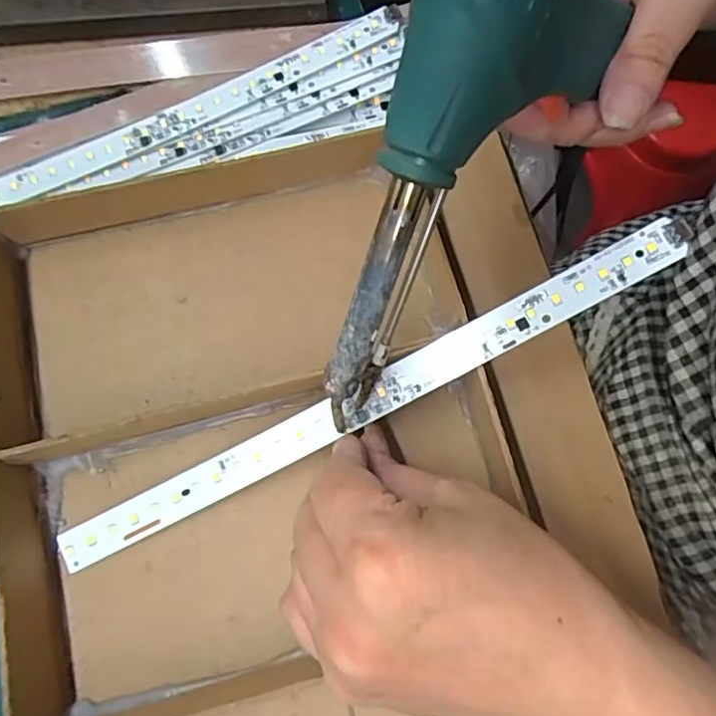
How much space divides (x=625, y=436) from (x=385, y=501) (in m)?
0.209

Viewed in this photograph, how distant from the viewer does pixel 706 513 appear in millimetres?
296

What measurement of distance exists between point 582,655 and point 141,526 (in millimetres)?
180

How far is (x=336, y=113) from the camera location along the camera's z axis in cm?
29.7

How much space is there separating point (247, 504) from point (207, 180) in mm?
149

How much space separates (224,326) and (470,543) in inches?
6.39

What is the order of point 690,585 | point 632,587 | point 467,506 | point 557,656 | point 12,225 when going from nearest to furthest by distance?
point 557,656 → point 467,506 → point 632,587 → point 12,225 → point 690,585

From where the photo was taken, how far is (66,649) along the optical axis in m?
0.246

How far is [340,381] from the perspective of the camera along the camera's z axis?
216 mm

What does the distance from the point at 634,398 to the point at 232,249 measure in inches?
9.34

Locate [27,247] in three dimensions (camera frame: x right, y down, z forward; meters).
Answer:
(-0.160, -0.054, 0.287)

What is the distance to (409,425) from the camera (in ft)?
0.883

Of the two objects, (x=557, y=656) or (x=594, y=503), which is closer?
(x=557, y=656)

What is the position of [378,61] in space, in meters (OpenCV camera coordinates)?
(0.011, -0.154, 0.295)

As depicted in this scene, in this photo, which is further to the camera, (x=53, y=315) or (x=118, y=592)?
(x=53, y=315)

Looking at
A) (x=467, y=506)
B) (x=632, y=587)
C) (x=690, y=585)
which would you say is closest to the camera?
(x=467, y=506)

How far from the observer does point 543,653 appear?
0.166 meters

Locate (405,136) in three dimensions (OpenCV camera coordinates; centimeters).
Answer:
(1.5, -6.8, 17.6)

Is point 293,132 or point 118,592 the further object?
point 293,132

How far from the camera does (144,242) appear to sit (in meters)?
0.291

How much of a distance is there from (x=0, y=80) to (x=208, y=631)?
290mm

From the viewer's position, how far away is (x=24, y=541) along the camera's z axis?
242 mm

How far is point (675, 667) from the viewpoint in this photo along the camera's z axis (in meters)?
0.175
